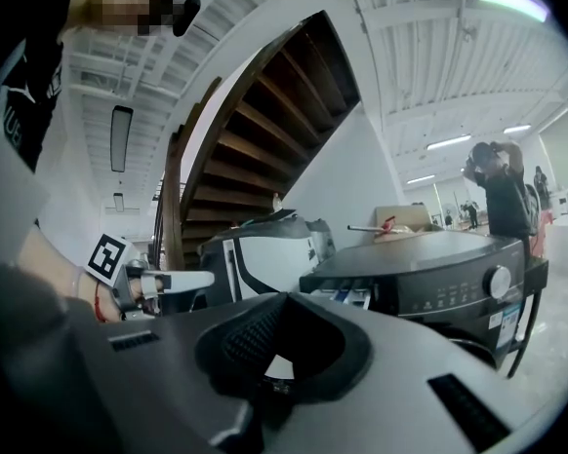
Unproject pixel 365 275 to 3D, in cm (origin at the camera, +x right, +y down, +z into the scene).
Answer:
(18.5, 11.2, 30.1)

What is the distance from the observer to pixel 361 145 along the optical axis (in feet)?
5.009

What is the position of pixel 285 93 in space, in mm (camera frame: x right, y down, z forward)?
(0, -1219, 1042)

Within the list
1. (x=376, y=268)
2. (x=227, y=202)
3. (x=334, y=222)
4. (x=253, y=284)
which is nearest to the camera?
(x=376, y=268)

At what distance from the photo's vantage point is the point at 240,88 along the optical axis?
0.792 metres

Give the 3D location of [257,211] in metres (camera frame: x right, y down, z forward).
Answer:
(-0.399, -0.223, 2.152)

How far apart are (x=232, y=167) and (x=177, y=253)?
1005 mm

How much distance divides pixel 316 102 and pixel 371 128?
2.690 ft

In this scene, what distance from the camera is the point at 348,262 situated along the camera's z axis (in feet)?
1.516

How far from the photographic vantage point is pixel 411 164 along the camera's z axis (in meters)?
2.933

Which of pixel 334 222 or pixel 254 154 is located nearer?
pixel 254 154

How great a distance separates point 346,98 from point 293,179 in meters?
1.312

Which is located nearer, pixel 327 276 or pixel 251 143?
pixel 327 276

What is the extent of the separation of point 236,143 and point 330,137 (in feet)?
4.104

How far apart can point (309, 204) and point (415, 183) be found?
14.742ft

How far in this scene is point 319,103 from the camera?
120.4 cm

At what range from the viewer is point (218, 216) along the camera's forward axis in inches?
64.88

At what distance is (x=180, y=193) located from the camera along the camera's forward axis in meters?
1.330

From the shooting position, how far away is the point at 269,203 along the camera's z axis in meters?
2.110

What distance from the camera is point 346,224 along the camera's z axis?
1670mm

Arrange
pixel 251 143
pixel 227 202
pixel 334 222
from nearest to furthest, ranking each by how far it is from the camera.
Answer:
pixel 251 143 → pixel 227 202 → pixel 334 222

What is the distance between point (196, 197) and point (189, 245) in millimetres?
782

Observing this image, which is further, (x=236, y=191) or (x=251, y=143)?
(x=236, y=191)
